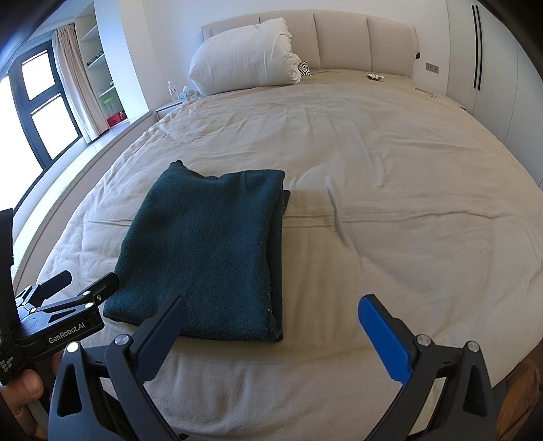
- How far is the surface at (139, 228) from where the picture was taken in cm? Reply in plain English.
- The surface at (139, 228) has a depth from the camera of 25.4 centimeters.
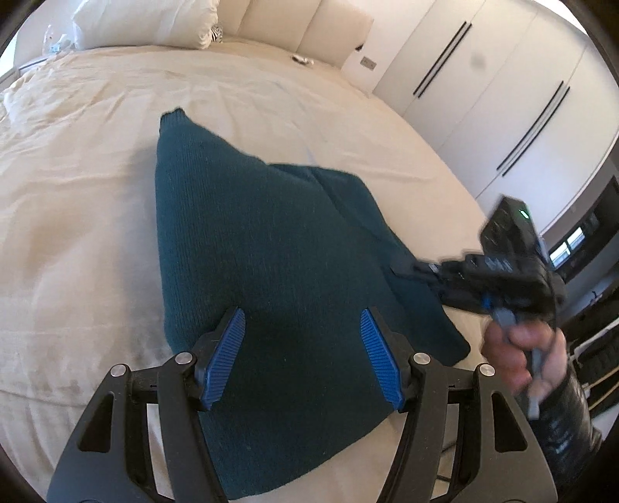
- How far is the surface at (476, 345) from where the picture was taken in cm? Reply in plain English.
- The surface at (476, 345) has a depth from the camera of 26.9 centimeters.
